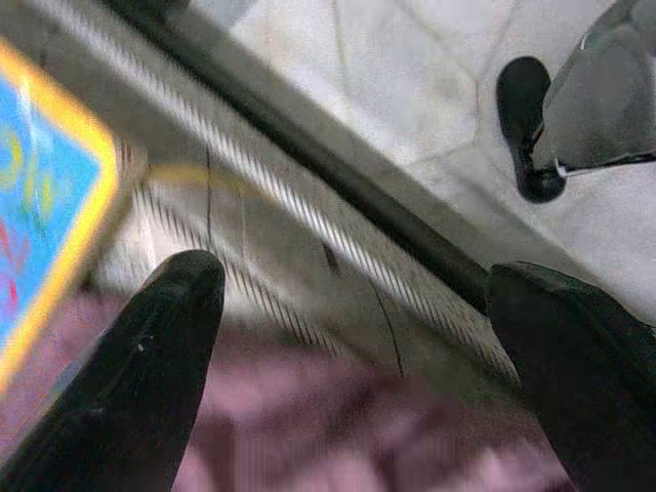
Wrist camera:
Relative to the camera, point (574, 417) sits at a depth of 0.071 metres.
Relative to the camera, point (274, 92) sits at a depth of 0.623 metres.
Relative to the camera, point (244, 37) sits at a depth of 0.620 metres.
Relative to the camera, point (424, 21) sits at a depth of 0.573 metres.
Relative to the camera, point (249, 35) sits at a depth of 0.618 metres.
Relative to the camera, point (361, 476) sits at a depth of 0.156 metres.
